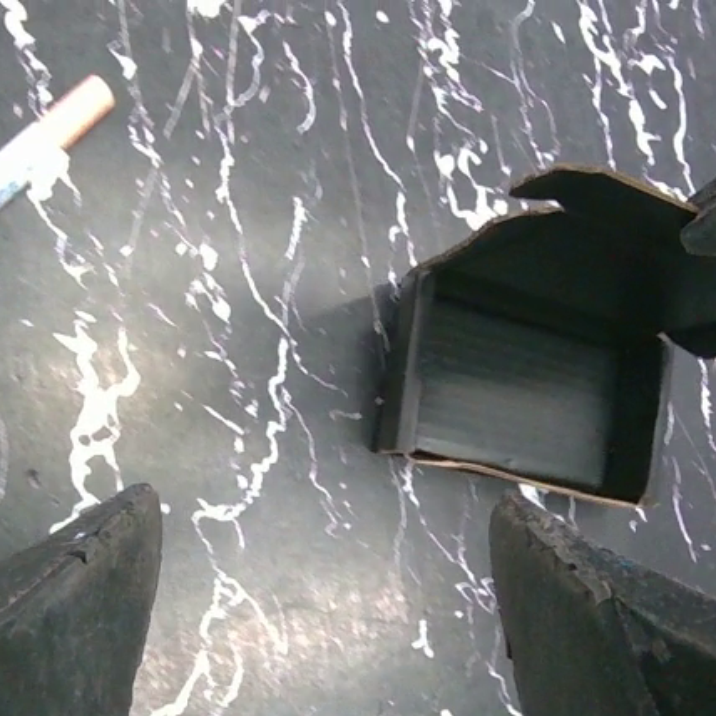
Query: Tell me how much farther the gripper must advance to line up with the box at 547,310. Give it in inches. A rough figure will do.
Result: 6 inches
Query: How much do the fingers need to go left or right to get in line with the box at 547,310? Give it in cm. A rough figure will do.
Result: 10 centimetres right
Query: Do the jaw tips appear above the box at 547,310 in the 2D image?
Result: no
